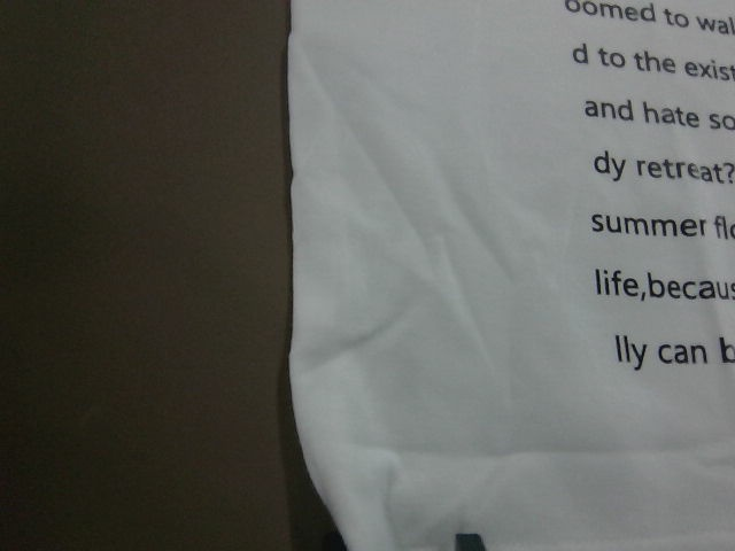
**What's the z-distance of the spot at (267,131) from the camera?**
Around 17.5 centimeters.

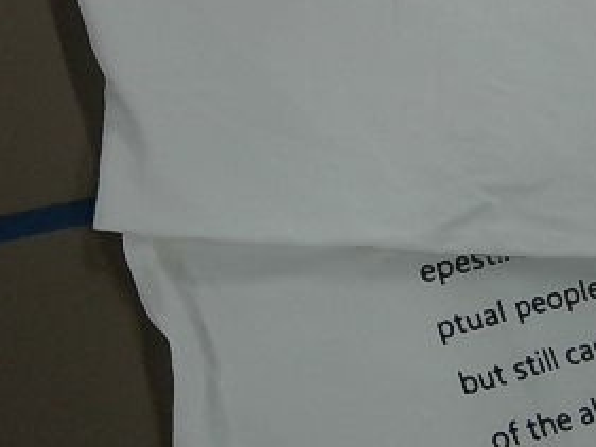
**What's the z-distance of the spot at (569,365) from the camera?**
Around 37.7 centimeters.

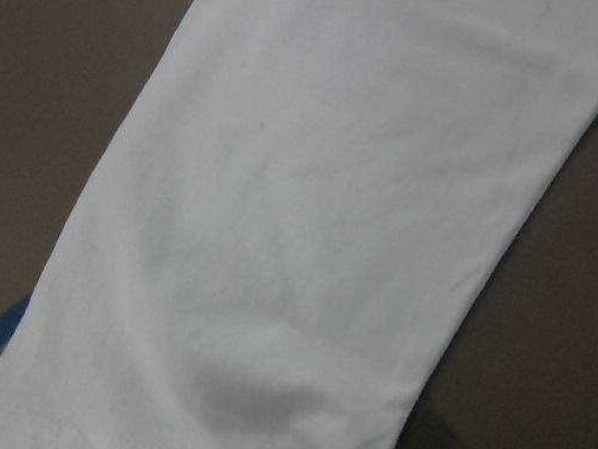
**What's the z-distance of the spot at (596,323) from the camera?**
Around 17.2 centimeters.

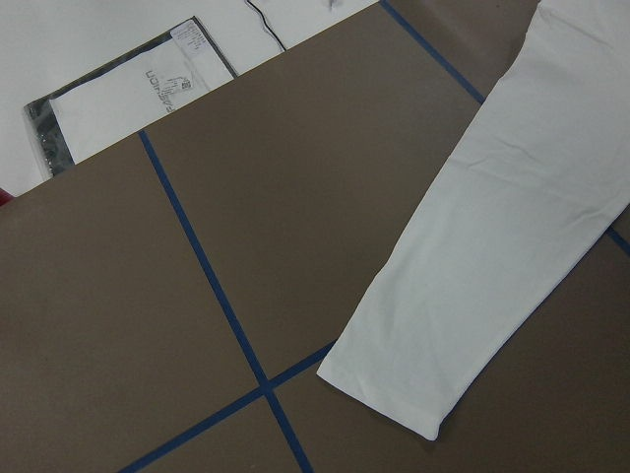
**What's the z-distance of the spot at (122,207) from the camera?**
Around 59.3 centimeters.

